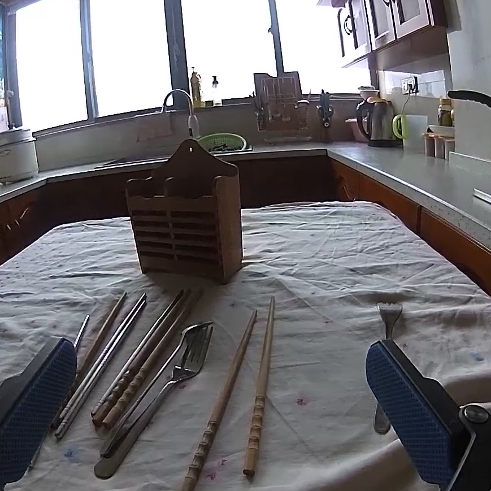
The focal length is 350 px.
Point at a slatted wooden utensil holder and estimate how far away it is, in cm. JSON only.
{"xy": [185, 209], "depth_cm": 44.4}
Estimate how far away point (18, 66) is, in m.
2.160
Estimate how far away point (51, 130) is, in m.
2.254
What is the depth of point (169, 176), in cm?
51.1
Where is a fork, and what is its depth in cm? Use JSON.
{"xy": [194, 337], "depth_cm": 34.1}
